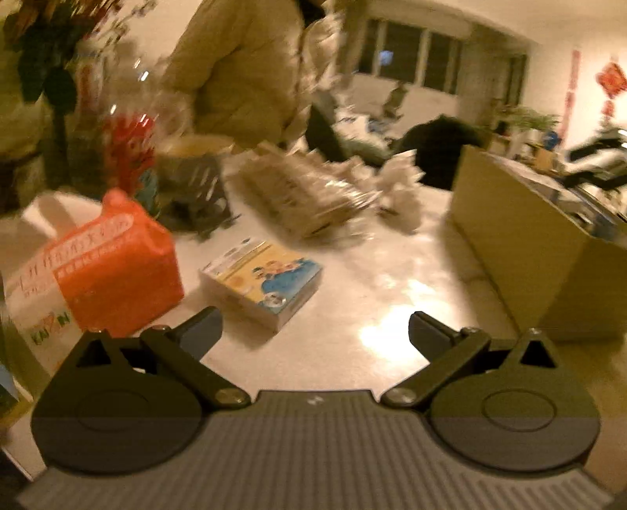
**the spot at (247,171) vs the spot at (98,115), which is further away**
The spot at (247,171)

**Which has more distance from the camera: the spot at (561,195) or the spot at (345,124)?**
The spot at (345,124)

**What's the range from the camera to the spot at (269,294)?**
19.8 centimetres

